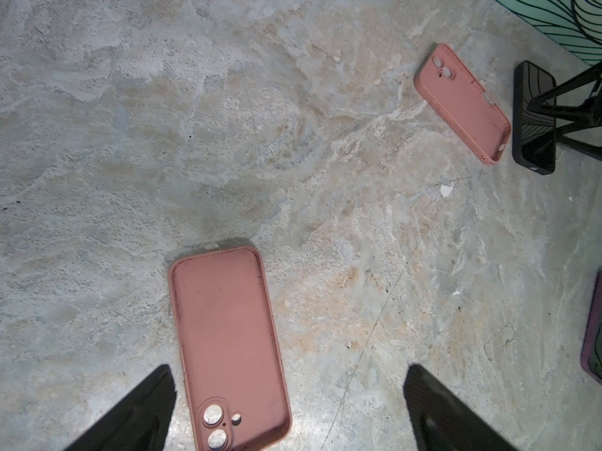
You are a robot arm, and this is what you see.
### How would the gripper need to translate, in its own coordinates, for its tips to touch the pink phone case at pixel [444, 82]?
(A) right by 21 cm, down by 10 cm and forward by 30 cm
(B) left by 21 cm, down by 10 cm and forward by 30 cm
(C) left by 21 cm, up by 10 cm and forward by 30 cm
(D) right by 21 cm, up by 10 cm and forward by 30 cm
D

